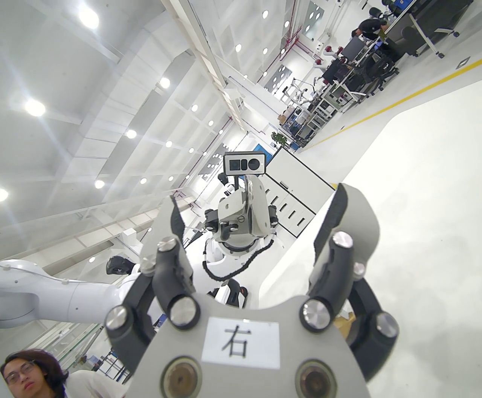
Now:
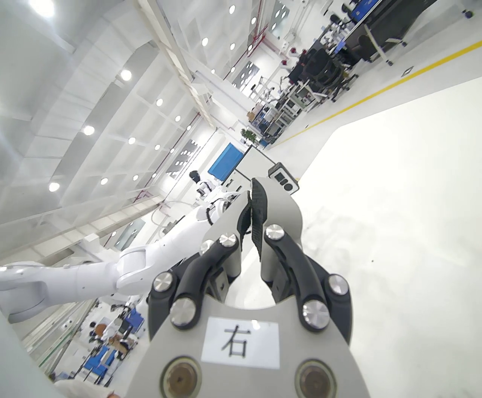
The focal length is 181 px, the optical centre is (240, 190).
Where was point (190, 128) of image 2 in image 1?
[222, 132]
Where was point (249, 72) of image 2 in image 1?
[281, 76]
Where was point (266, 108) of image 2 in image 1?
[298, 111]
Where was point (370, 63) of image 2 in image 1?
[416, 57]
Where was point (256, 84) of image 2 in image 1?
[288, 86]
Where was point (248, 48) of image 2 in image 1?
[281, 51]
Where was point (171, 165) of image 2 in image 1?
[203, 168]
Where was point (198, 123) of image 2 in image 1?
[230, 127]
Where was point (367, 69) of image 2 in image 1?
[413, 64]
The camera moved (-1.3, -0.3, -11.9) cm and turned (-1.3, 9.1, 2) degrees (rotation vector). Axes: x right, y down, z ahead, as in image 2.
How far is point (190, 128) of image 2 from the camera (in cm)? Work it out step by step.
Same point in image 1: (222, 132)
Lens distortion: small
Corrected for the turn = (222, 132) rotated by (1.3, -9.1, -2) degrees = (190, 127)
Shift in y = 127 − 128 = -1 px, too small to triangulate
Estimated depth ≈ 609.2 cm
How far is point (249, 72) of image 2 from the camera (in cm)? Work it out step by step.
Same point in image 1: (281, 76)
Lens distortion: small
Corrected for the turn = (281, 76) rotated by (1.3, -9.1, -2) degrees = (248, 72)
Shift in x = 248 − 249 = -1 px, too small to triangulate
Estimated depth ≈ 594.0 cm
